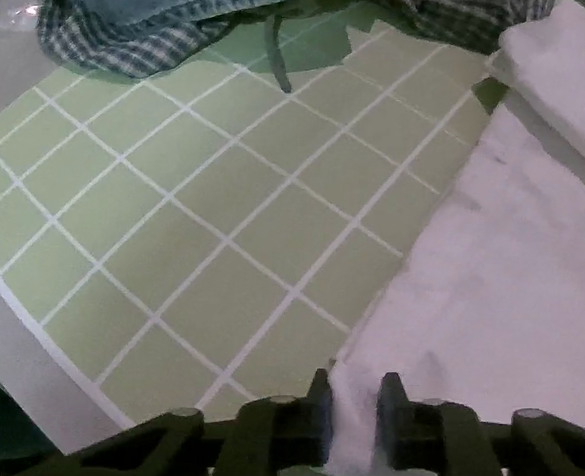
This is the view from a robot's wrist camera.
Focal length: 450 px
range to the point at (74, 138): 22 cm.
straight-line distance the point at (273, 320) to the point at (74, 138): 15 cm.
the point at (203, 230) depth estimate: 20 cm.
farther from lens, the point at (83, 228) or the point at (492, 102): The point at (492, 102).
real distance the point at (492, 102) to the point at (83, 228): 26 cm.
